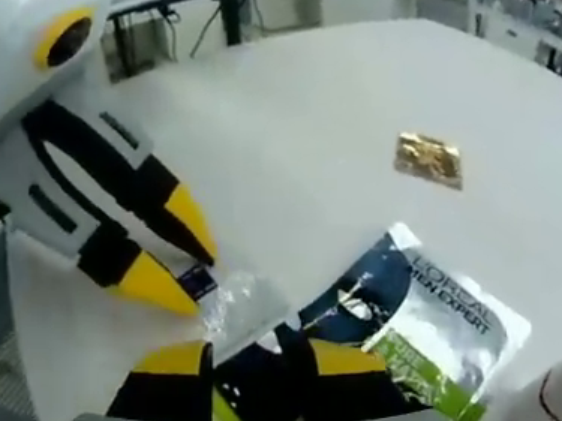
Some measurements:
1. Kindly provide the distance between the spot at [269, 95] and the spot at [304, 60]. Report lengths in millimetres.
145
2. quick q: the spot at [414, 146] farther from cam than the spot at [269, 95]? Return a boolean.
False
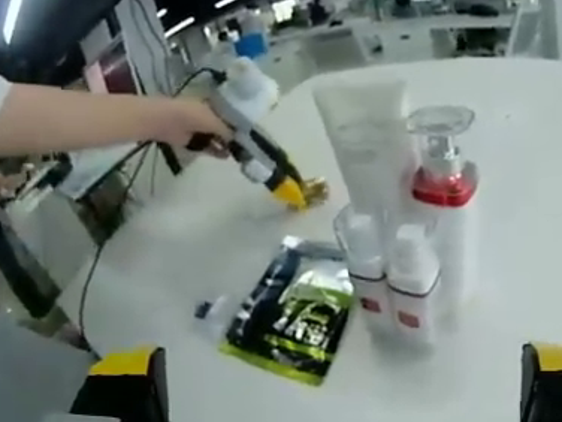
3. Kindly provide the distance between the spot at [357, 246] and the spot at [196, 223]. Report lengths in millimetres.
386
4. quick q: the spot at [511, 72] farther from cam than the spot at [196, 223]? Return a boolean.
True
